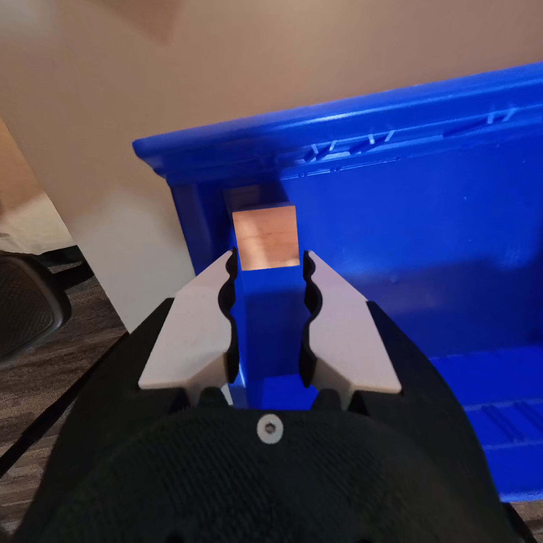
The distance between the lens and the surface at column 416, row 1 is 136 millimeters.
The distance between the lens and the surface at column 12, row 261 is 167 millimeters.
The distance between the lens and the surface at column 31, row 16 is 139 millimeters.
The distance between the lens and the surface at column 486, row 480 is 46 millimeters.
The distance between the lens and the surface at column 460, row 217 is 177 millimeters.
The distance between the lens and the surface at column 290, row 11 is 138 millimeters.
